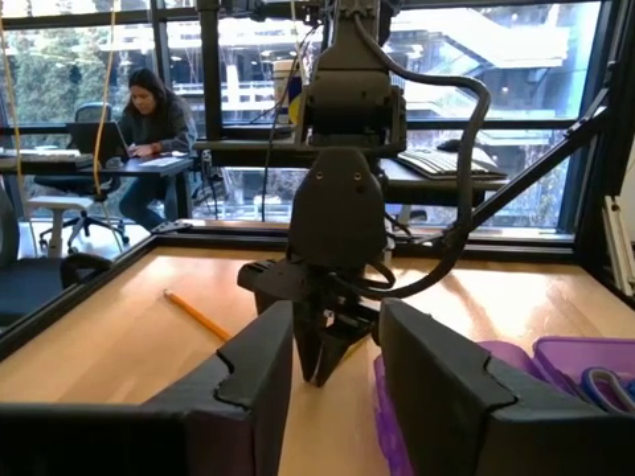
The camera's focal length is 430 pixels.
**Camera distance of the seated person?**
2.40 m.

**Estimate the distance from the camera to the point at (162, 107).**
2.44 m.

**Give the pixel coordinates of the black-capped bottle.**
The camera can't see the black-capped bottle from here.

